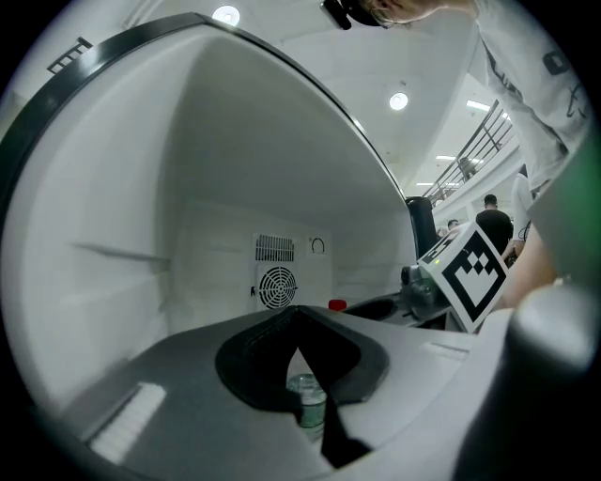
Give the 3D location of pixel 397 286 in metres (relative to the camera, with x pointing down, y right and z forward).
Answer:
(0.107, 0.216, 0.255)

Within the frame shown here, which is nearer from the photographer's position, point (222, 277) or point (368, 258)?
point (222, 277)

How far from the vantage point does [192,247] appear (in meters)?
0.183

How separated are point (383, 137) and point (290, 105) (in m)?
6.635

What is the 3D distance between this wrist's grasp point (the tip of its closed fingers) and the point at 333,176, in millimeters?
142

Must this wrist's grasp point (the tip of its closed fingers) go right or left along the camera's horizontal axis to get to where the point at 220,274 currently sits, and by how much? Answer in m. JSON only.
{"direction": "left", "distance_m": 0.128}

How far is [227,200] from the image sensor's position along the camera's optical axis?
8.28 inches

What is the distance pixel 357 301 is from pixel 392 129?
641.2cm

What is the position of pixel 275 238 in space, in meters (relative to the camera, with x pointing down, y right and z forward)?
(0.004, -0.042, 0.284)

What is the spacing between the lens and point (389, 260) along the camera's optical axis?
0.274 m

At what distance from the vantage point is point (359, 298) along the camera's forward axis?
0.310 m

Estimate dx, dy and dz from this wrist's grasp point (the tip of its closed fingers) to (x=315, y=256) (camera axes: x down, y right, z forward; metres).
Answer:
(-0.004, 0.039, 0.237)

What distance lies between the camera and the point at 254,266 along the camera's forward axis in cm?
24.6

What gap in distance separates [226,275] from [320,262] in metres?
0.226

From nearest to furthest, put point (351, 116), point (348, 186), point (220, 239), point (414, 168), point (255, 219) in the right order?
point (351, 116) < point (348, 186) < point (220, 239) < point (255, 219) < point (414, 168)

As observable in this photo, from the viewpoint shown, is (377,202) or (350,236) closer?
(377,202)

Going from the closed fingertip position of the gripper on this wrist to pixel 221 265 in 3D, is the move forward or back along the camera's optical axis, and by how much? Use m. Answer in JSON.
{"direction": "forward", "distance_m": 0.098}

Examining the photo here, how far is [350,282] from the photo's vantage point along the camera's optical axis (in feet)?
1.093

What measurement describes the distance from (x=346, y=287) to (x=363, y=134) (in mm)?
329

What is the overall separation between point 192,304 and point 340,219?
32.0 cm

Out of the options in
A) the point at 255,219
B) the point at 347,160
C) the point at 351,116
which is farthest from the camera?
the point at 255,219

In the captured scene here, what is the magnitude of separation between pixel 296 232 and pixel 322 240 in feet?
0.296

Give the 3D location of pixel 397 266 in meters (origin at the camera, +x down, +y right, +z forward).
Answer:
(0.064, 0.215, 0.260)

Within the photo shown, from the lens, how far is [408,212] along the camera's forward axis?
0.256 metres

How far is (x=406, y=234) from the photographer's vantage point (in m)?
0.253

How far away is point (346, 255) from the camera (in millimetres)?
355

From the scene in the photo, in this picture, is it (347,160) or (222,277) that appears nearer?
(347,160)
